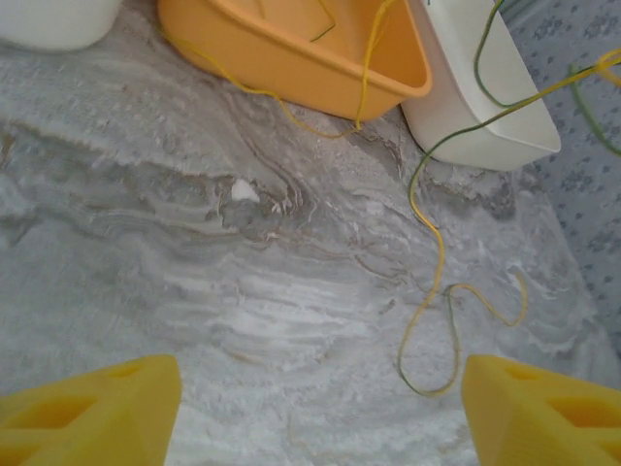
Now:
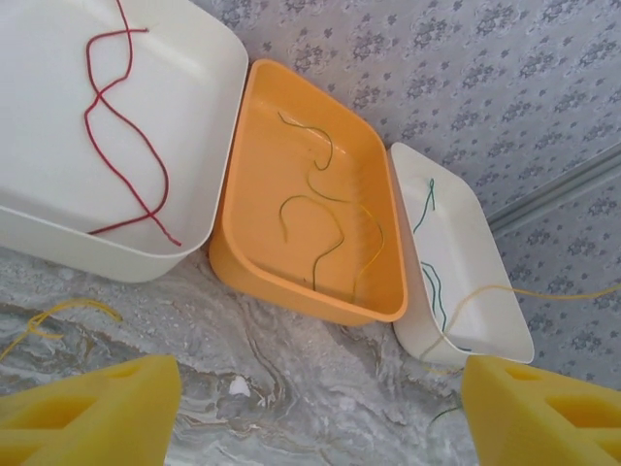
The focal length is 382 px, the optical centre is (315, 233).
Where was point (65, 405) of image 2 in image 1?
on the gripper
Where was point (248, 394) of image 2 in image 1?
[257, 200]
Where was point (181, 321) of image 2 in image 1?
[144, 112]
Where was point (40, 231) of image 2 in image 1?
out of view
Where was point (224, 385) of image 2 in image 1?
[224, 190]
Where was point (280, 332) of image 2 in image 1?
[281, 129]
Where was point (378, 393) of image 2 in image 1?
[406, 197]
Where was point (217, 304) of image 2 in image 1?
[190, 92]
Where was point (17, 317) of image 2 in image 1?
out of view
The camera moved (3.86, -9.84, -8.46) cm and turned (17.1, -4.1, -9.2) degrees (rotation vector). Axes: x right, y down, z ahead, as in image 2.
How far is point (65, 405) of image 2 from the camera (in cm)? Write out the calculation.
Match in image 1: it moves with the camera, so can't triangulate
Depth by eye ≈ 7.2 cm
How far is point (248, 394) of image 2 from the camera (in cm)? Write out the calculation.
Match in image 1: (257, 200)
Lens distortion: small
Without the rotation = (257, 200) rotated by (-17.1, 4.1, 9.2) degrees = (281, 308)
Disparity in y = 308 − 394 = -86 px
Pixels from centre = 308 − 233 = 75 px
Depth = (focal length × move down − pixels from centre × move ahead) ÷ disparity = (382 × (-9.84) − 75 × (-8.46)) ÷ (-86) = (-3758.88 − (-634.5)) ÷ (-86) = -3124.38 ÷ (-86) = 36.3 cm
